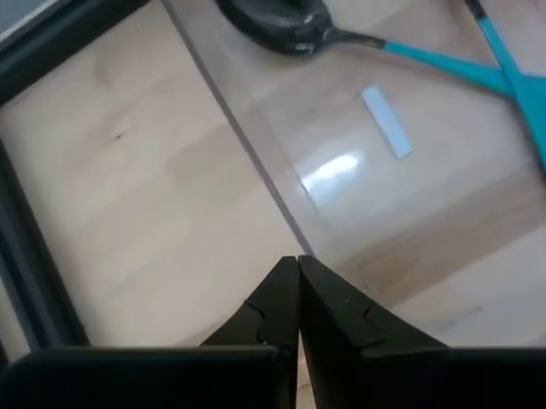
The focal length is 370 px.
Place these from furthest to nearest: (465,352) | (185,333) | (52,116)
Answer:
(52,116), (185,333), (465,352)

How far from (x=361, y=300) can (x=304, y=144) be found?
13.7cm

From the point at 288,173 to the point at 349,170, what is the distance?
33 millimetres

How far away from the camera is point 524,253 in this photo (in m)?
0.175

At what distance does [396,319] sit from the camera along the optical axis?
0.068m

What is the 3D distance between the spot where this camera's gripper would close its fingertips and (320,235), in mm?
87

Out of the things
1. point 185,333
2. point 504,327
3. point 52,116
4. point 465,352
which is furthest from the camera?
point 52,116

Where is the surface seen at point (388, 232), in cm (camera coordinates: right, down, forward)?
(5.9, 1.4, 18.8)

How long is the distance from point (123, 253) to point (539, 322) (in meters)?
0.219

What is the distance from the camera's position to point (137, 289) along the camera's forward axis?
0.211 meters

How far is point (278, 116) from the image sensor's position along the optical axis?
0.206 meters

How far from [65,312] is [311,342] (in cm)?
18.4

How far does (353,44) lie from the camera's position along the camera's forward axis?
20.1cm

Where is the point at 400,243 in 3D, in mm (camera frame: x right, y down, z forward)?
(64, 20, 186)

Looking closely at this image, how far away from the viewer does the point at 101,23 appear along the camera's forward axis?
222mm

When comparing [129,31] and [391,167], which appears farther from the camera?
[129,31]

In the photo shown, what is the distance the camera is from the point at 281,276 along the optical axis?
89mm

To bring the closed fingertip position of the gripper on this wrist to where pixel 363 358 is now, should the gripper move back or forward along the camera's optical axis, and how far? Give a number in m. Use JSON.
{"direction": "back", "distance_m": 0.054}

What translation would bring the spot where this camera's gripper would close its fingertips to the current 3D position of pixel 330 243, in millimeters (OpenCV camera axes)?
(21, 0, 83)

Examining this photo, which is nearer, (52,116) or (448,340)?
(448,340)

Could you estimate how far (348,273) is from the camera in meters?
0.190

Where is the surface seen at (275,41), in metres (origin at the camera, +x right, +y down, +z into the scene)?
(0.001, -0.083, 0.187)

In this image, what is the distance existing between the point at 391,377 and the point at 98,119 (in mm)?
232

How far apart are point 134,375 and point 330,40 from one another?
199 mm

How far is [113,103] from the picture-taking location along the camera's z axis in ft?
0.744

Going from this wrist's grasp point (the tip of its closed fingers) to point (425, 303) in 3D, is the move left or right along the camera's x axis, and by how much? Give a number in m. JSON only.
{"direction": "right", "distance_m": 0.067}
